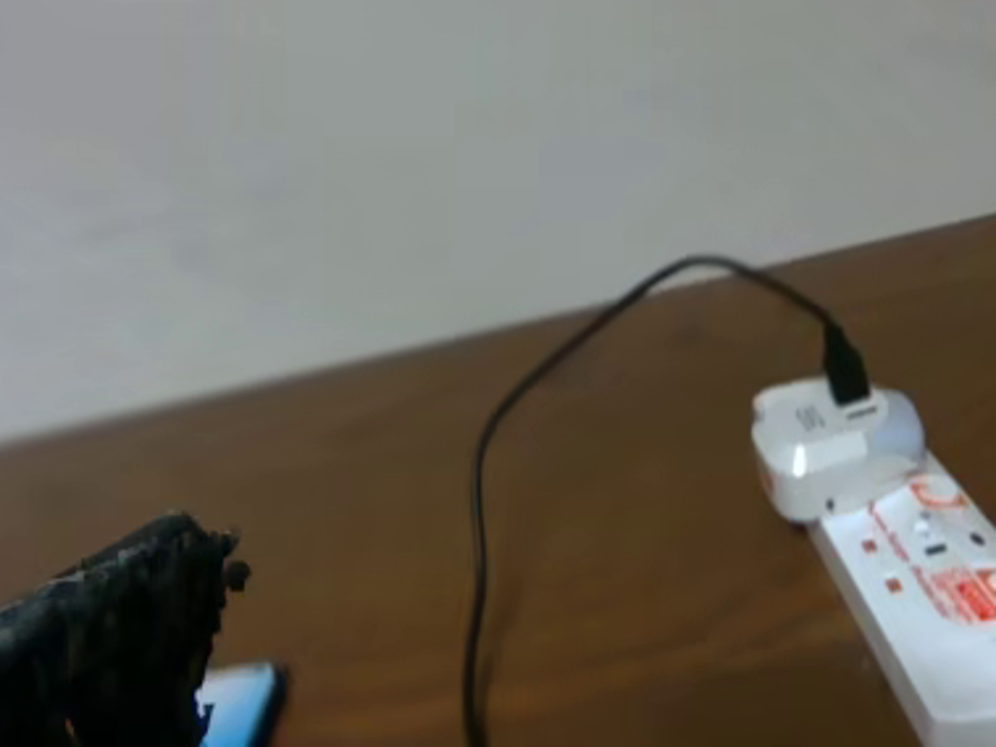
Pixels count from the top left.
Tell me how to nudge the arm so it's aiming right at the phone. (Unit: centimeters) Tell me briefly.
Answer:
I'd say 16cm left and 24cm down.
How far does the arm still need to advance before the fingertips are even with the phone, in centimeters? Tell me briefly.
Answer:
Around 18cm forward.
